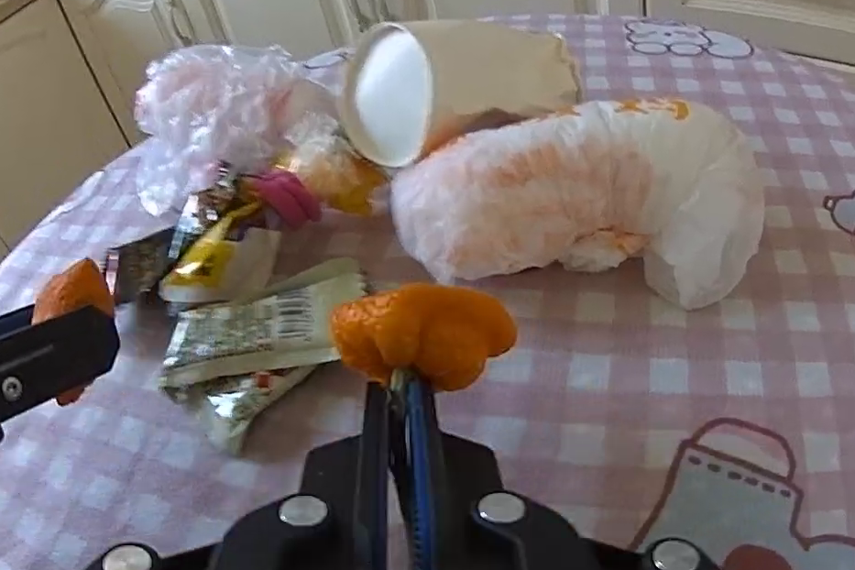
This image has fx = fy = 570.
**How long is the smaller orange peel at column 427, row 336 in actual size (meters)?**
0.040 meters

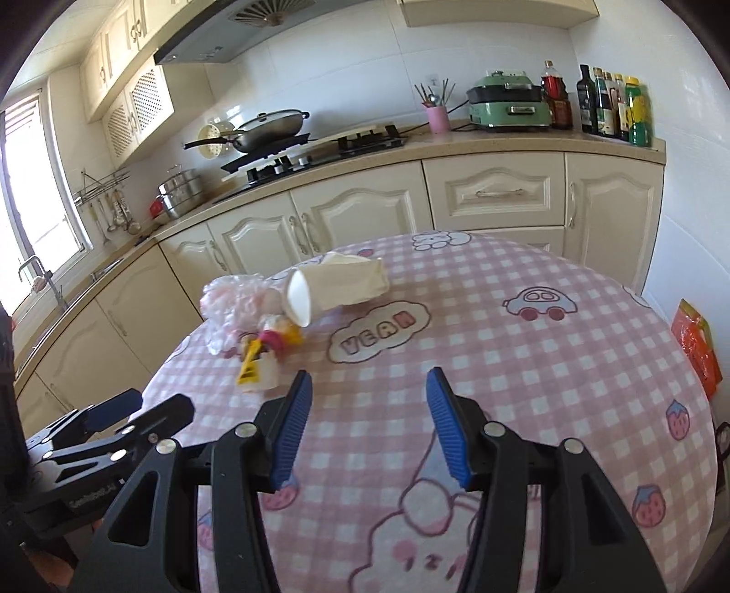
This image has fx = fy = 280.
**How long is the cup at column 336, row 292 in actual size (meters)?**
0.105 meters

